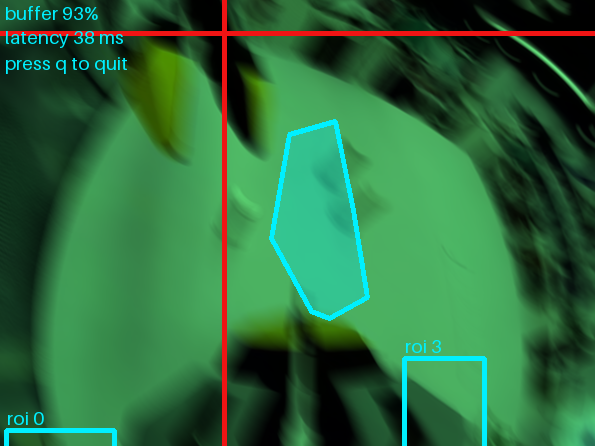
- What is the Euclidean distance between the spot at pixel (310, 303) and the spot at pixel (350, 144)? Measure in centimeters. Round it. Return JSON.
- {"answer_cm": 28}
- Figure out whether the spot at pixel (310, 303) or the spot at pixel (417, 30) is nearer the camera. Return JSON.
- {"answer": "spot at pixel (310, 303)"}
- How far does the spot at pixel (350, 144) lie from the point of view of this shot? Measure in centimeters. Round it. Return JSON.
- {"answer_cm": 40}
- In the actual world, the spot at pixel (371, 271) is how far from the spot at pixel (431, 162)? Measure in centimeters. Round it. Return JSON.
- {"answer_cm": 42}
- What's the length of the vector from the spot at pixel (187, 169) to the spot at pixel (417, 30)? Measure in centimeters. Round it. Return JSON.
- {"answer_cm": 194}
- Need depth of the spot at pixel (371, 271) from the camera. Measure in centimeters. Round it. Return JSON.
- {"answer_cm": 29}
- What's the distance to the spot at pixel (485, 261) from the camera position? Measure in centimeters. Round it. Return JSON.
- {"answer_cm": 47}
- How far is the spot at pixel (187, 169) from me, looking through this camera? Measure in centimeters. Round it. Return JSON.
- {"answer_cm": 24}
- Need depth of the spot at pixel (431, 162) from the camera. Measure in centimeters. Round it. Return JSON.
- {"answer_cm": 54}
